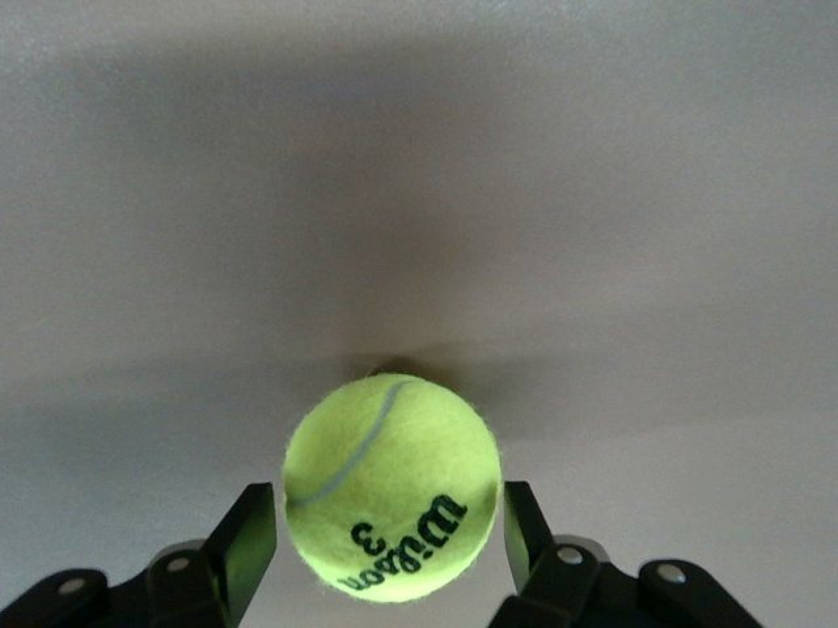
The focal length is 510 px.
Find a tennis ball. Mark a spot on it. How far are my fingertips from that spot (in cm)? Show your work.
Where the fingertips would meet: at (388, 500), depth ≈ 16.4 cm
Tennis ball: at (390, 471), depth ≈ 13.1 cm
Forward = object depth − fingertip depth = 13.1 − 16.4 = -3.3 cm
Right of the fingertips ≈ 0.3 cm
Down from the fingertips ≈ -1.9 cm
Distance = √(forward² + right² + down²) = √((-3.3)² + 0.3² + (-1.9)²) = 3.8 cm
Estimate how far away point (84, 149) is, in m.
0.14
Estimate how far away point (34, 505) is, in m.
0.21
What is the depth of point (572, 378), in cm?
18.2
